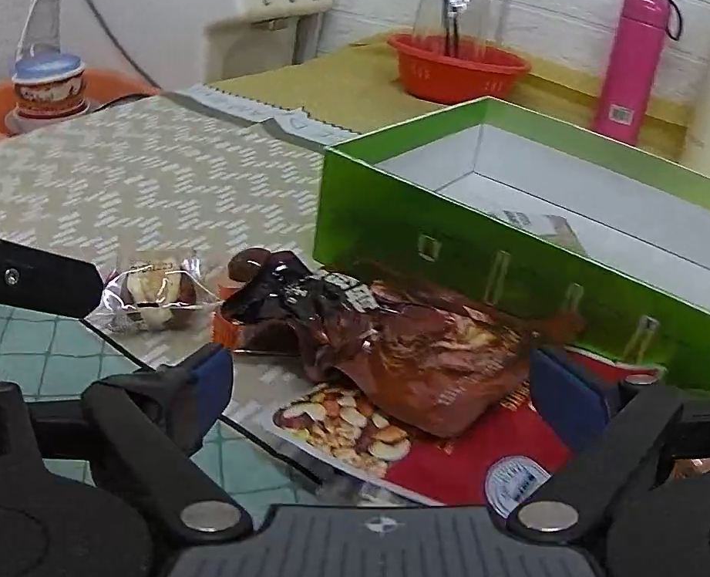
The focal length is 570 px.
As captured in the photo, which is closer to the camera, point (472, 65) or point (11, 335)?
point (11, 335)

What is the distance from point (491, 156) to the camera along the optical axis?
0.460 m

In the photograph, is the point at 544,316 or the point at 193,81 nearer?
the point at 544,316

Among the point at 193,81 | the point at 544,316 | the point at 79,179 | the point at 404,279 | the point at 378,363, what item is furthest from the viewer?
the point at 193,81

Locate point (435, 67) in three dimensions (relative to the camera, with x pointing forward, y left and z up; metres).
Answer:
(0.622, -0.092, 0.252)

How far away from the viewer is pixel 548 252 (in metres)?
0.240

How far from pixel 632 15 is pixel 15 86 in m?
0.822

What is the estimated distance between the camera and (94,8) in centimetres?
79.5

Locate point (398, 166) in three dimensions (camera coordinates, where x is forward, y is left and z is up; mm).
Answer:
(365, -28, 79)

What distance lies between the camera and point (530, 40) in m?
0.715

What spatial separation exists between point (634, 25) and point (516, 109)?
0.300m

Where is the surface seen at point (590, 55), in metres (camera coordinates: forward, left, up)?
(0.683, -0.317, 0.307)

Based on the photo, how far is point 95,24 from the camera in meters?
0.807

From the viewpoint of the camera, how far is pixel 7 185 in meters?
0.357

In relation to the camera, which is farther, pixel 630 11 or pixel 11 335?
pixel 630 11

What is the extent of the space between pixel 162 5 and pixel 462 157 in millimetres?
547

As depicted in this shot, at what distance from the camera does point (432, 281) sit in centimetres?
28.7

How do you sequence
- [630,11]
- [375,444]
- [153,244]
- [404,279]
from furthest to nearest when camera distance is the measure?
1. [630,11]
2. [153,244]
3. [404,279]
4. [375,444]

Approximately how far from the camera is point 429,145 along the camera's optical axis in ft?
1.279

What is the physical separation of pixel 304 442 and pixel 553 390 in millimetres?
91

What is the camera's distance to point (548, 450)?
16.9 centimetres

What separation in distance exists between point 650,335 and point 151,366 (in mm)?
218

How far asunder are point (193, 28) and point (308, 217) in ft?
1.613
